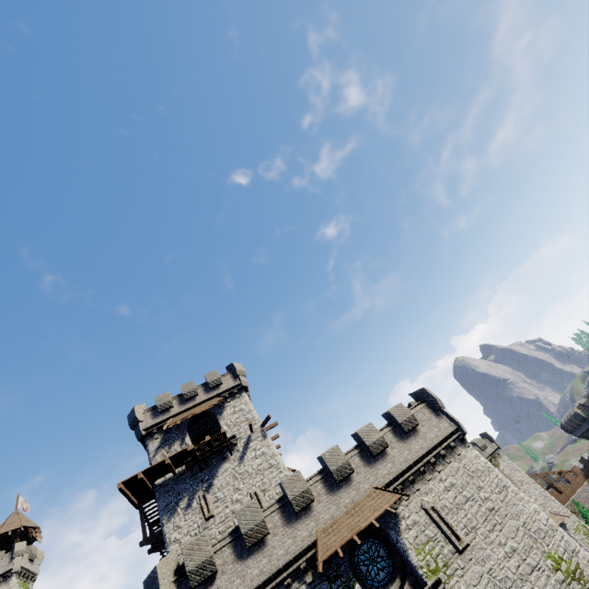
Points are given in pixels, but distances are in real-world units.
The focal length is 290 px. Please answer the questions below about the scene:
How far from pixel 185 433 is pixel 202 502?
6256mm

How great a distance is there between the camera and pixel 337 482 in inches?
713

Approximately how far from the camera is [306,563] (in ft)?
51.2

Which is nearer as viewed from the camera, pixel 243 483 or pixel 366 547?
pixel 366 547

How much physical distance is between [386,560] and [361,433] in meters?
6.48

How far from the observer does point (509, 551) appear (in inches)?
620

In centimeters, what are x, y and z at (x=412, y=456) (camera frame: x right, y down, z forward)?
(780, 1071, 1942)

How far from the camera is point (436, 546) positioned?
16.0 m

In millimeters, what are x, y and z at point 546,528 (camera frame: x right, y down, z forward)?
(14102, 13123, 16500)

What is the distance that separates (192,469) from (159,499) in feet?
9.59

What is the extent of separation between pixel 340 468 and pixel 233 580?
785 cm

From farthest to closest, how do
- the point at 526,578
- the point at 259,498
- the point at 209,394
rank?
the point at 209,394
the point at 259,498
the point at 526,578

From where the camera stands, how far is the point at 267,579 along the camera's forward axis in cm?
1486

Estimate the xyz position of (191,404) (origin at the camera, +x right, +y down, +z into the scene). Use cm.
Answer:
(-1015, 1088, 2914)

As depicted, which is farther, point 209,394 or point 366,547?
point 209,394

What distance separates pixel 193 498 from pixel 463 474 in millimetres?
19623

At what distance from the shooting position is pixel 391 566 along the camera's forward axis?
16047mm

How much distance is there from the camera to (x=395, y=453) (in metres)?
19.6

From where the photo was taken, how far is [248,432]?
27.2 metres

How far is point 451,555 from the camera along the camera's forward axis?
15.7 m

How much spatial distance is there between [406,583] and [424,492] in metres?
4.59

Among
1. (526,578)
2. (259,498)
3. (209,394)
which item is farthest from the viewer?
(209,394)

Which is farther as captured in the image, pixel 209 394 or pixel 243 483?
pixel 209 394
